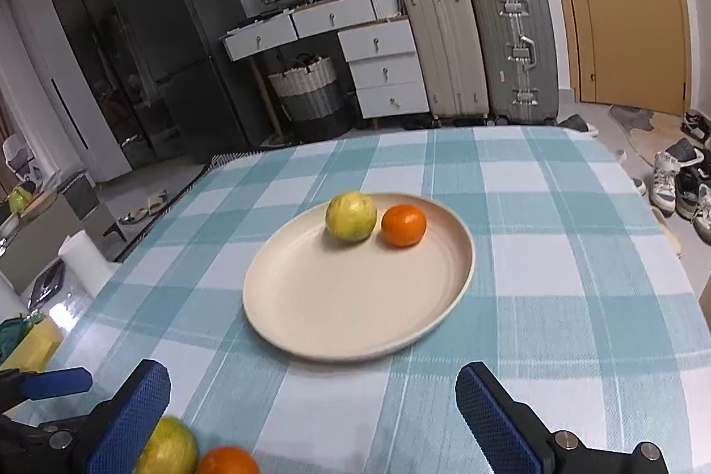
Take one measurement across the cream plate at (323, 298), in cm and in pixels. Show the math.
True size ≈ 18.9 cm
Opposite edges: (243, 302), (474, 255)
Size in pixels = √((474 − 243)² + (302 − 255)²) = 236 px
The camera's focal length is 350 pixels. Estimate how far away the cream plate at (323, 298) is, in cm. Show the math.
Distance = focal length × true size / size in pixels = 350 × 18.9 / 236 = 28.0 cm
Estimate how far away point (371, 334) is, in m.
0.247
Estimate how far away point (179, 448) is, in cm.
18.6
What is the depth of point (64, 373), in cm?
20.2
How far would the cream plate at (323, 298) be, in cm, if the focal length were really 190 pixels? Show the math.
Distance = focal length × true size / size in pixels = 190 × 18.9 / 236 = 15.2 cm
